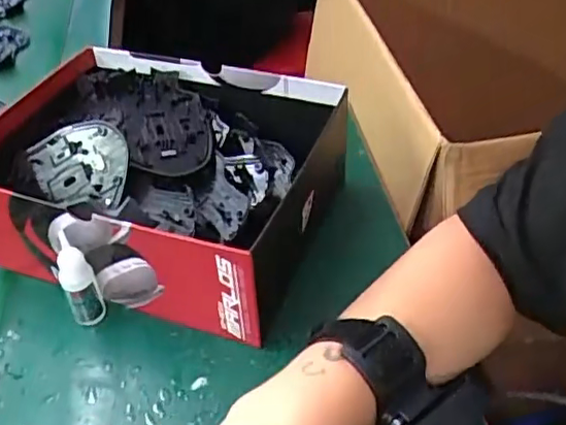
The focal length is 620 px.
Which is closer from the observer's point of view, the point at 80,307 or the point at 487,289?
the point at 487,289

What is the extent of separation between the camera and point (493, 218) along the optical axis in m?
0.389

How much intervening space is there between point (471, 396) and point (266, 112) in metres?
0.270

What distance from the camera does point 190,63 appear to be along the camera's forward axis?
1.656ft

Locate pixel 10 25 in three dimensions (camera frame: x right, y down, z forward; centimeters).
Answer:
(-35.1, -24.1, 79.3)

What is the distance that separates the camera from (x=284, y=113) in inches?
19.80

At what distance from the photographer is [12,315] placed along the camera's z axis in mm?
438

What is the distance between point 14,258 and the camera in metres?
0.452

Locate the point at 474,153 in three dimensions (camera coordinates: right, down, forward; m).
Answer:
(0.132, -0.041, 0.435)

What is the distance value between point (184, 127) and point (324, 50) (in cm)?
44.8

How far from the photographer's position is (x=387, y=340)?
327mm

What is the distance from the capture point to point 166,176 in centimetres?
44.5

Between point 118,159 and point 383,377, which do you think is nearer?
point 383,377

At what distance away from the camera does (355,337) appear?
33.0cm

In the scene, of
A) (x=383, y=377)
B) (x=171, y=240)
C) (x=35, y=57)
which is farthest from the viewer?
(x=35, y=57)

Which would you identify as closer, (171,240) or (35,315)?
(171,240)

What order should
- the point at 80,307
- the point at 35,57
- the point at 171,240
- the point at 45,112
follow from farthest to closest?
the point at 35,57 > the point at 45,112 > the point at 80,307 > the point at 171,240

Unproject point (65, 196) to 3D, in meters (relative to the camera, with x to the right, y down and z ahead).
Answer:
(-0.159, -0.012, 0.452)

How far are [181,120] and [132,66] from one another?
0.074m

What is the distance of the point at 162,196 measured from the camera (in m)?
0.438

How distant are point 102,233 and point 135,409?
0.110m

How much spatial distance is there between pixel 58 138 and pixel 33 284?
10.9cm

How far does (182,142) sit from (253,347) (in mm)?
164
